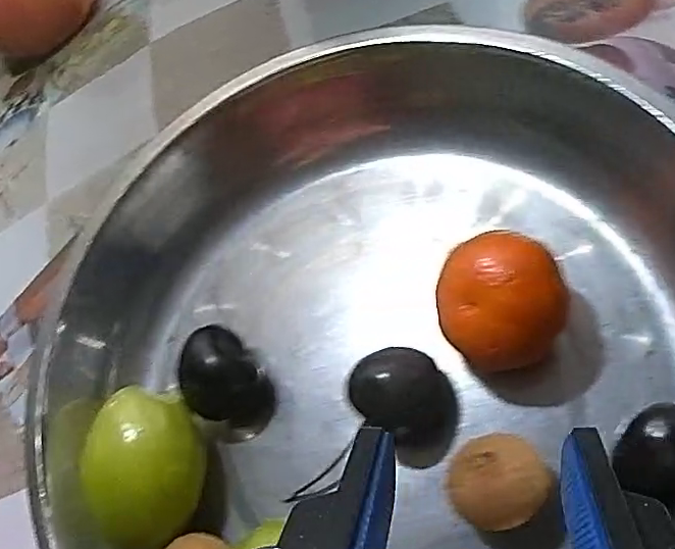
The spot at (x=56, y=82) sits 0.31 m from the camera.
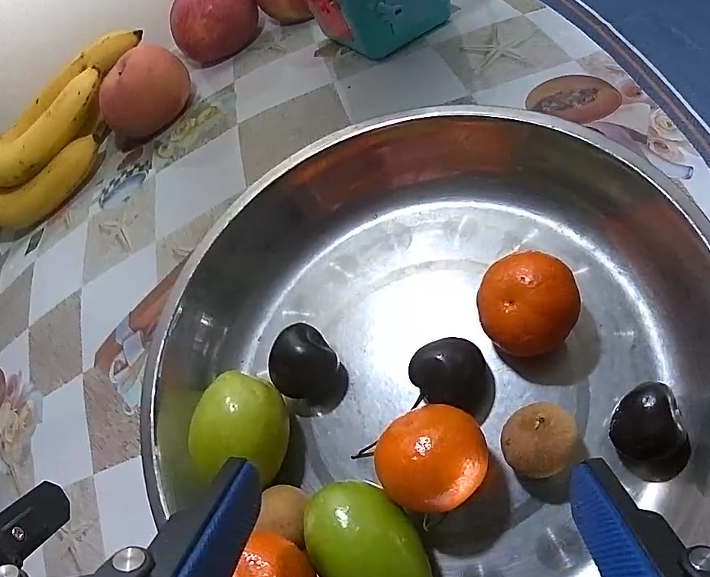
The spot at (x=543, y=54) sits 0.23 m from the camera.
